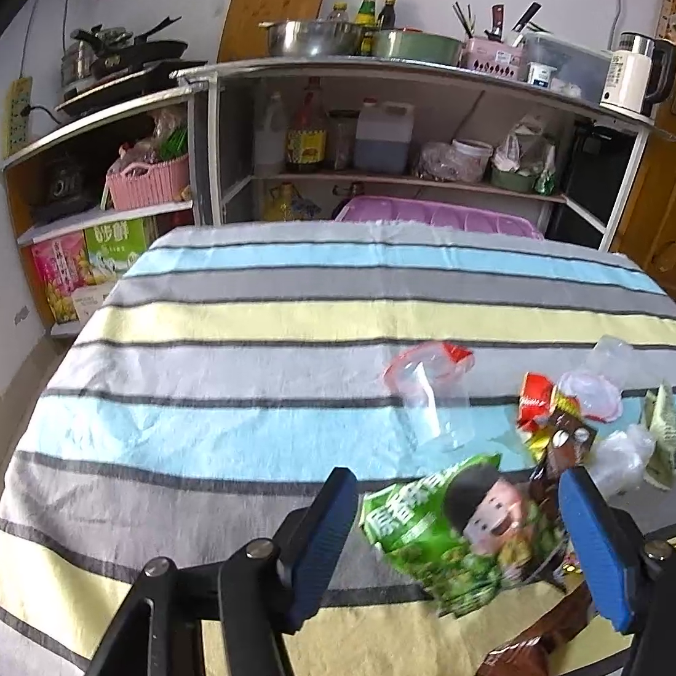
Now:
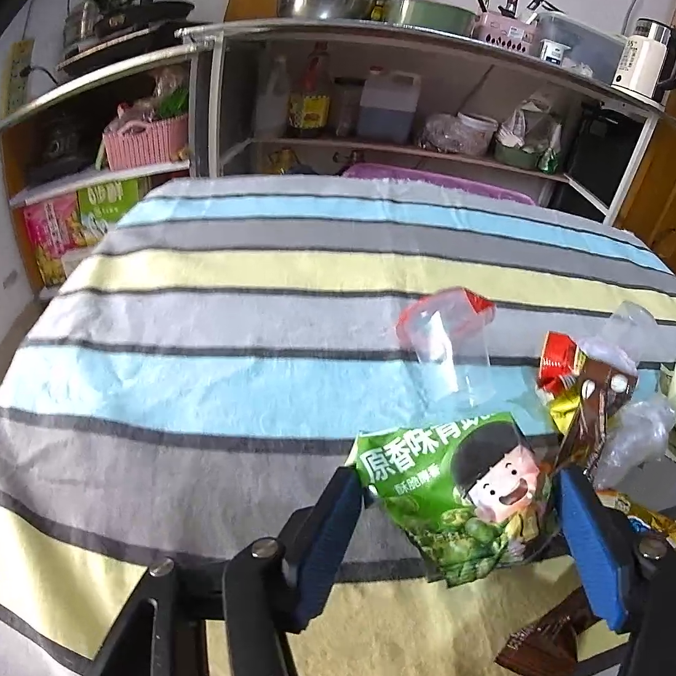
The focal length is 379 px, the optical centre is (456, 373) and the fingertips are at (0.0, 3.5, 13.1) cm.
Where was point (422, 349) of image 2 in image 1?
[408, 396]
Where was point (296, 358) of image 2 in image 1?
[296, 408]
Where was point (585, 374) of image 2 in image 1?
[562, 412]
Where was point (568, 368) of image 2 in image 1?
[545, 407]
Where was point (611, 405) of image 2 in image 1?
[583, 443]
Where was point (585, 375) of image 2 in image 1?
[559, 413]
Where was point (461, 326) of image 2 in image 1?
[445, 373]
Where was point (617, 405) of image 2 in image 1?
[589, 442]
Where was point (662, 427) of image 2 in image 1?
[638, 458]
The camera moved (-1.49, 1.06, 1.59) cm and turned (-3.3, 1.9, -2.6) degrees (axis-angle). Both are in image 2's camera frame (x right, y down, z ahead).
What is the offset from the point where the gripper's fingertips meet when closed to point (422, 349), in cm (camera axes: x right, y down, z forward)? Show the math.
Match in image 1: (408, 396)
Lens distortion: small
Without the rotation = (408, 396) rotated by (3.3, -1.9, 2.6) degrees = (395, 372)
Disparity in x = 395 - 422 = -27 px
Pixels from centre = 395 - 456 = -61 px
Depth = (focal length * move right - pixels from centre * move ahead) / disparity = (379 * (-1.49) - (-61) * 1.59) / (-27) = (-564.71 - (-96.99)) / (-27) = -467.72 / (-27) = 17.3 cm
Right of the camera = (x - centre x) * depth / focal length = (422 - 456) * 17.3 / 379 = -1.6 cm
Down from the camera = (y - centre y) * depth / focal length = (349 - 373) * 17.3 / 379 = -1.1 cm
From the fingertips = (right, down, depth) - fingertips = (-1.6, -1.1, 17.3) - (0.0, 3.5, 13.1) = (-1.6, -4.6, 4.2) cm
Is that point where the fingertips would close? no
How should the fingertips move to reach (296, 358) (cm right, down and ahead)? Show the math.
Match in image 1: (296, 408)
Lens distortion: too large to triangulate
Depth by eye ~ 17.0 cm
Right of the camera ~ -7.7 cm
Down from the camera ~ -0.7 cm
From the fingertips = (right, down, depth) - fingertips = (-7.7, -0.7, 17.0) - (0.0, 3.5, 13.1) = (-7.7, -4.2, 3.9) cm
Is that point where the fingertips would close? no
